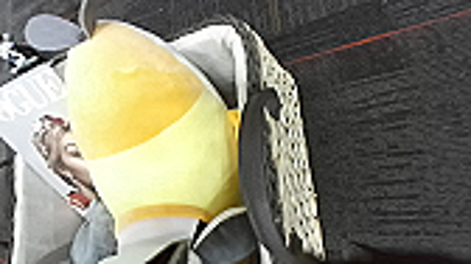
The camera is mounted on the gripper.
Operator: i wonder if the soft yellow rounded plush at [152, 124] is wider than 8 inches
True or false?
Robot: false
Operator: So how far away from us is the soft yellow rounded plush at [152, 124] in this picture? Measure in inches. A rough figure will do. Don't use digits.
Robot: eight inches
